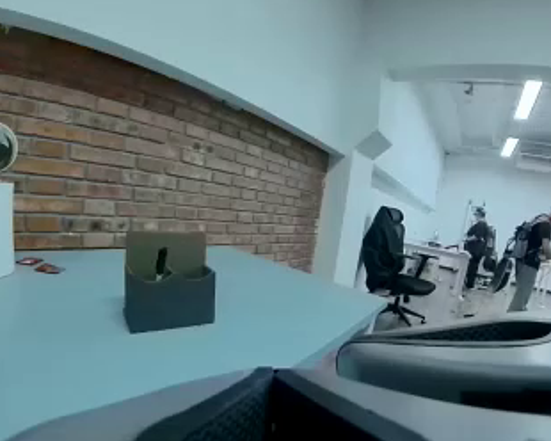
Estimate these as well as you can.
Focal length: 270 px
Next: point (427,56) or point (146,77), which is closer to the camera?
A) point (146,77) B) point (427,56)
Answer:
A)
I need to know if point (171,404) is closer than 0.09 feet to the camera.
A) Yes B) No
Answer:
B)
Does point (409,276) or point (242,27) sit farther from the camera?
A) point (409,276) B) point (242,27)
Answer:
A)
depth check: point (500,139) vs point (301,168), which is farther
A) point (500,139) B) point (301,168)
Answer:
A)
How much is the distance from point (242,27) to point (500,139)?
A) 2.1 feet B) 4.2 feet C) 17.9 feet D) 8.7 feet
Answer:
C)
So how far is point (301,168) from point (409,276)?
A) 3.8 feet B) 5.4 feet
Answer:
B)
